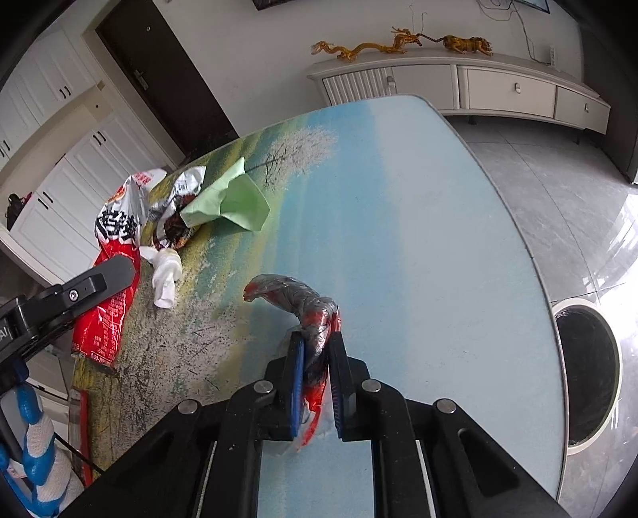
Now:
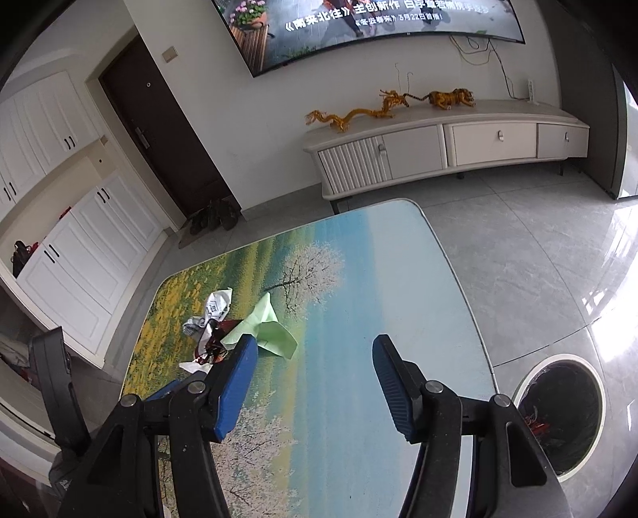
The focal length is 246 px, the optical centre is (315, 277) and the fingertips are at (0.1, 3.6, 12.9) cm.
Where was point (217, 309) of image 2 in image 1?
[185, 188]
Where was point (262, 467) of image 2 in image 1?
[206, 378]
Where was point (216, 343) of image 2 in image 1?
[178, 222]
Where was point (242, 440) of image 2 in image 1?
[188, 339]
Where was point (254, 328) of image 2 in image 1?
[219, 194]
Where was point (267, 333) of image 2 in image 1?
[236, 200]
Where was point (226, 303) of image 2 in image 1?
[197, 182]
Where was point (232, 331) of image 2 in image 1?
[194, 200]
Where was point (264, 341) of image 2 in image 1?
[231, 211]
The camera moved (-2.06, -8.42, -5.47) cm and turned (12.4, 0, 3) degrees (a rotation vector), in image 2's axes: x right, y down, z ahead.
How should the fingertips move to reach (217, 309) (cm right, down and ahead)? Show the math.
Same point in image 1: (185, 188)
Lens distortion: too large to triangulate
Depth ≈ 31.3 cm
Right of the camera ≈ -13.4 cm
Down from the camera ≈ 4.3 cm
From the fingertips = (right, down, depth) − fingertips = (-13.4, 4.3, 31.3) − (0.1, 3.6, 12.9) = (-13.5, 0.7, 18.4) cm
Between the fingers? no
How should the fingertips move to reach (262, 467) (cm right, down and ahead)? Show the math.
Same point in image 1: (206, 378)
Lens distortion: large, but it has little effect on this depth
Without the rotation = (206, 378) rotated by (-12.4, 0, -3) degrees = (200, 454)
Shift in x = 200 − 262 = -62 px
Pixels from centre = 200 − 315 = -115 px
Depth = (focal length × move right − pixels from centre × move ahead) / shift = (246 × (-2.06) − (-115) × (-5.47)) / (-62) = (-506.76 − 629.05) / (-62) = -1135.81 / (-62) = 18.3 cm
Right of the camera ≈ -5.2 cm
Down from the camera ≈ 18.6 cm
From the fingertips = (right, down, depth) − fingertips = (-5.2, 18.6, 18.3) − (0.1, 3.6, 12.9) = (-5.3, 15.0, 5.4) cm
Between the fingers? no
